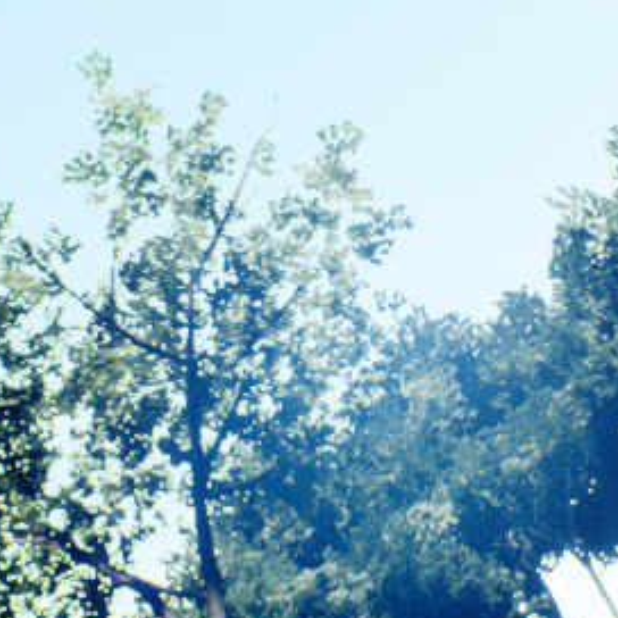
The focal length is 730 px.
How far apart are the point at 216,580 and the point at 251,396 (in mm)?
6065

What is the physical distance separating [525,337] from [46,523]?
40033 mm

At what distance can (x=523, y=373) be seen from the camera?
4952 cm

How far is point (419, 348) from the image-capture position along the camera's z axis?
56.5 m

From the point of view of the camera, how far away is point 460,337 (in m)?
52.1

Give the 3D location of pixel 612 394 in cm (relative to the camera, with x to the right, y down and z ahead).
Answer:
(1430, 402, 3208)

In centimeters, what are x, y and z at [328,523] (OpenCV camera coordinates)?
(166, 1337, 4624)

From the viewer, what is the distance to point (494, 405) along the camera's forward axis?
177 ft

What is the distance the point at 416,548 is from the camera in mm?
35401

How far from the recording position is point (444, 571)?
3434 centimetres

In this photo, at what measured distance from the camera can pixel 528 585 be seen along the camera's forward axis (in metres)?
50.6

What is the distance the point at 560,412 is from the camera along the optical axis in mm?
41707

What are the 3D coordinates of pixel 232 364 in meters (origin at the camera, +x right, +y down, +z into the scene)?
(-1.80, 1.48, 20.18)

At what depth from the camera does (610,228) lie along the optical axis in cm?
3460
